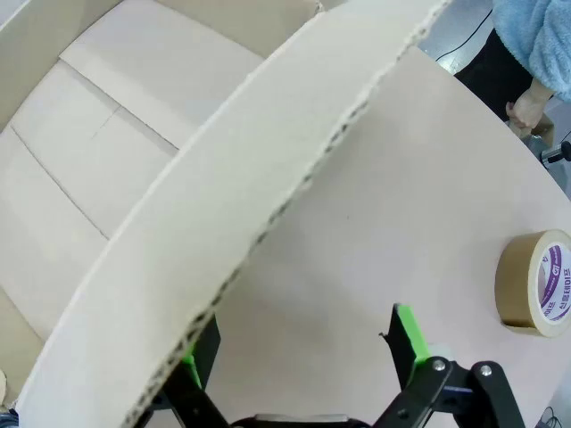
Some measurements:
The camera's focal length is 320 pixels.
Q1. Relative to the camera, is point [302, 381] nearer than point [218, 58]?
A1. yep

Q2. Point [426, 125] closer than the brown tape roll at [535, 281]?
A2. nope

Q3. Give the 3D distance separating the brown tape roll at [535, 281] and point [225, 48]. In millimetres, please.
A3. about 373 mm

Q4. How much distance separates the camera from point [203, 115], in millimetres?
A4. about 266 mm

